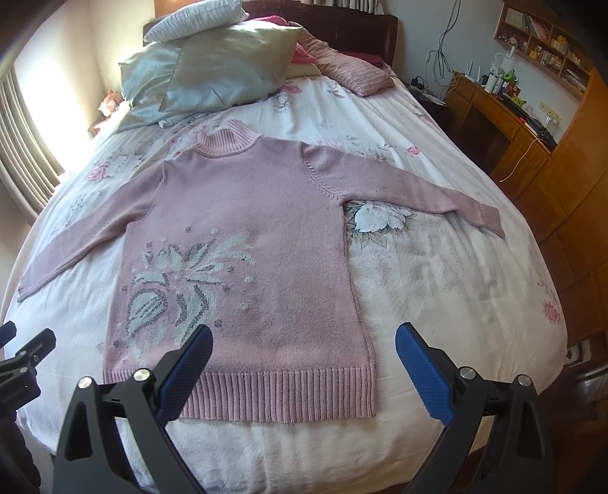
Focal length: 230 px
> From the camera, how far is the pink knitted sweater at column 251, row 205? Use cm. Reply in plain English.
The camera depth at the pink knitted sweater at column 251, row 205 is 42 cm.
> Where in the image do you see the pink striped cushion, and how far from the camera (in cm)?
column 350, row 72, 81 cm
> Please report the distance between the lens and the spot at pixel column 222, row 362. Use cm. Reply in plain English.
Relative to the camera, the spot at pixel column 222, row 362 sits at a depth of 29 cm.
